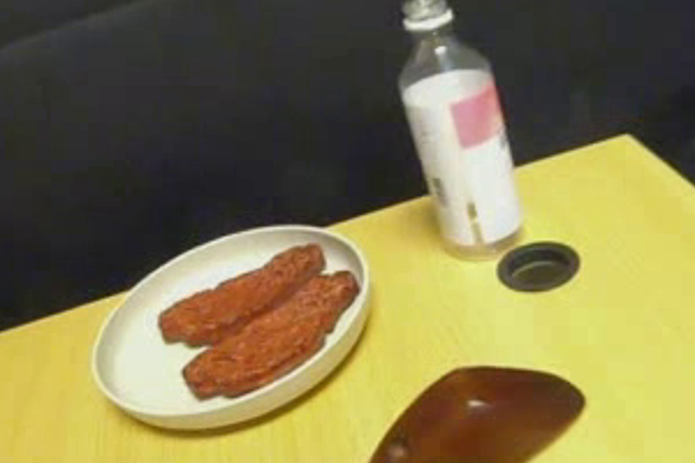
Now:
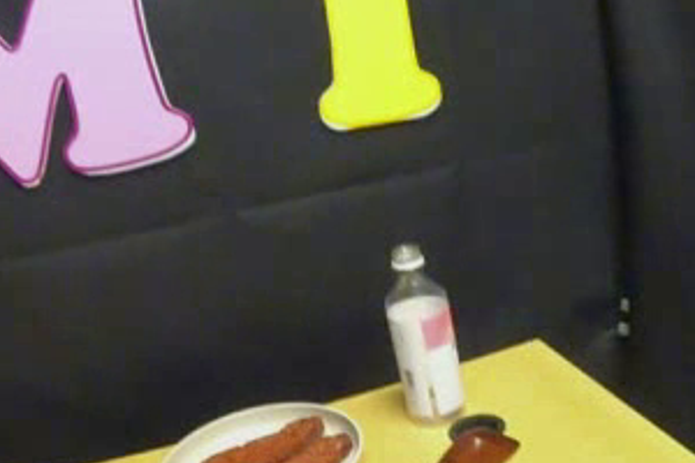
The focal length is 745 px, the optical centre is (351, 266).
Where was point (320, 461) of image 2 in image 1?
[312, 314]
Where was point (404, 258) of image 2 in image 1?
[423, 13]
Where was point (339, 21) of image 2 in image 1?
out of view
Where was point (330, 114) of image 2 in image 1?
out of view
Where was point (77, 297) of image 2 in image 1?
[15, 110]
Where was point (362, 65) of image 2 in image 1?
out of view
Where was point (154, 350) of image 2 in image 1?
[118, 168]
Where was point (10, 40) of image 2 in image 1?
out of view
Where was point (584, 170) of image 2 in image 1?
out of view
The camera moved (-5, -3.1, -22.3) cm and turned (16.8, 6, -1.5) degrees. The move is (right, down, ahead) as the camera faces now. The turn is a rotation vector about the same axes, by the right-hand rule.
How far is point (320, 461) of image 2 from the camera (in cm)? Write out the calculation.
In image 1: (312, 314)
Lens distortion: too large to triangulate
Estimated depth ≈ 65.6 cm
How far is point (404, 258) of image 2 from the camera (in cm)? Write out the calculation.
In image 1: (423, 13)
Lens distortion: too large to triangulate
Estimated depth ≈ 67.3 cm
